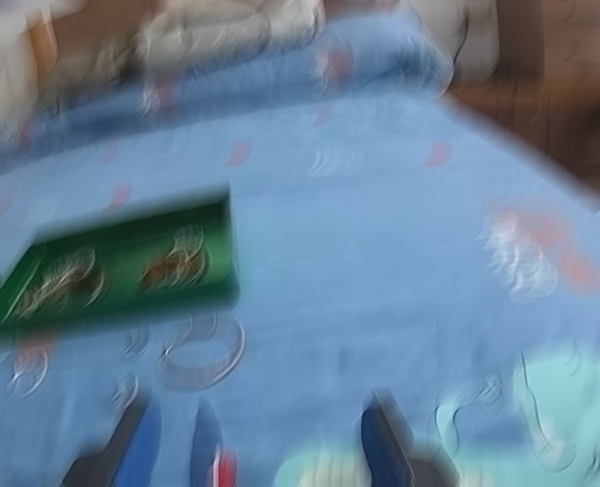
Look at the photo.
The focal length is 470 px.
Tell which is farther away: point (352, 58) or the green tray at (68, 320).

Point (352, 58) is more distant.

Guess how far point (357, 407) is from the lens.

Looks like 31.3 cm.

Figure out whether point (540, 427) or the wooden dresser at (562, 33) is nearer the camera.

It looks like point (540, 427) is nearer.

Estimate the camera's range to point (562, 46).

Depth: 145.0 cm.

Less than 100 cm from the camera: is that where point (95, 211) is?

yep

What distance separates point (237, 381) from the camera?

Around 35.0 cm.

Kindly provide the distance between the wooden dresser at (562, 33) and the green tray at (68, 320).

Somewhere around 181.8 cm.

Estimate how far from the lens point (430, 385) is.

It's about 32.1 cm away.

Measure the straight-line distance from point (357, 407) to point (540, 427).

I'd say 13.2 cm.

